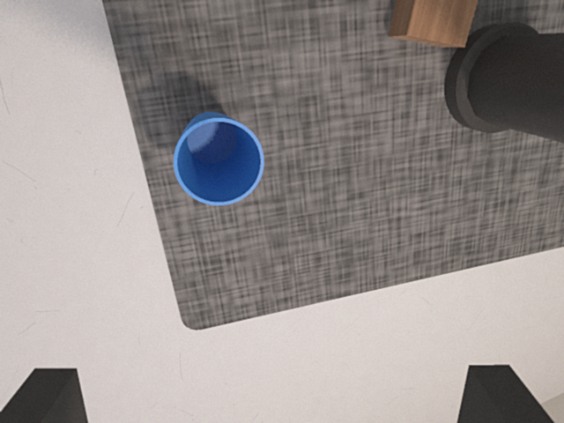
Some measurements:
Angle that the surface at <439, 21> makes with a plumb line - 90°
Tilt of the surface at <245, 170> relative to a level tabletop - 85°
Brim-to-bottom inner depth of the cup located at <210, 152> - 7.4 cm
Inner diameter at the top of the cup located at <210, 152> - 5.2 cm
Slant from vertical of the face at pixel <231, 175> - 5°
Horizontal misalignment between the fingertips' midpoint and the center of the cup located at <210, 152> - 1.5 cm
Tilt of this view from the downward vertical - 25°
